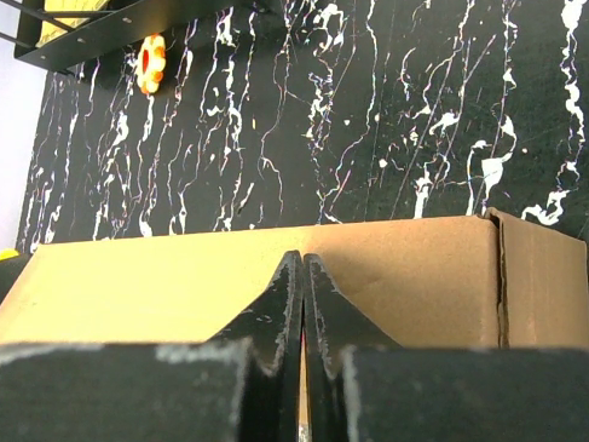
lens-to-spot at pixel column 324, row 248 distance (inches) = 6.0
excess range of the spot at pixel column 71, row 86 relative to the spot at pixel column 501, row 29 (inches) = 14.3
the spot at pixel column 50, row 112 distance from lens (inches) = 27.6
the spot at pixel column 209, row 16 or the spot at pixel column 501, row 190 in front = spot at pixel column 501, row 190
